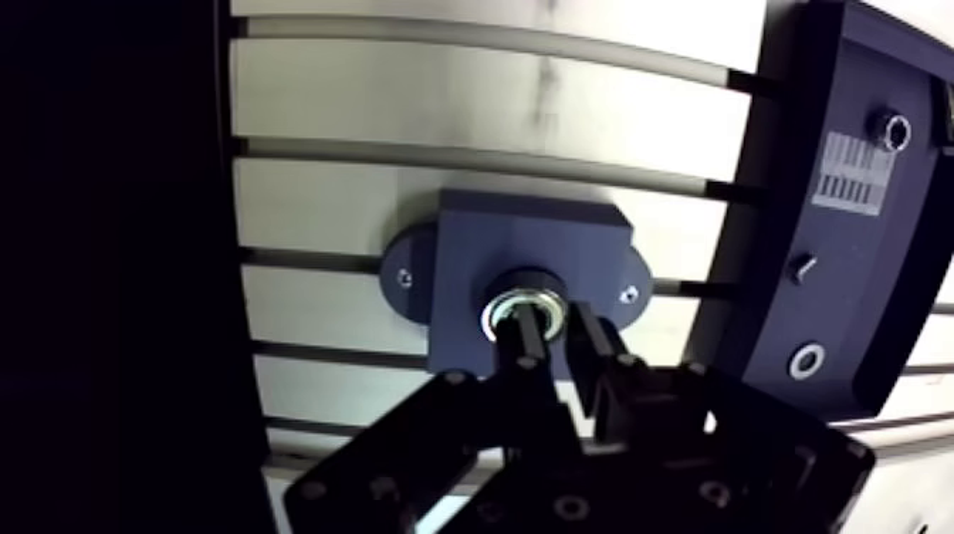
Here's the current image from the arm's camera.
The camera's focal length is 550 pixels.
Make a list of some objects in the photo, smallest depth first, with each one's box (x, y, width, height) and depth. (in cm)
metal bolt: [792, 254, 26, 31]; 22.3 cm
metal bolt: [788, 342, 38, 39]; 25.6 cm

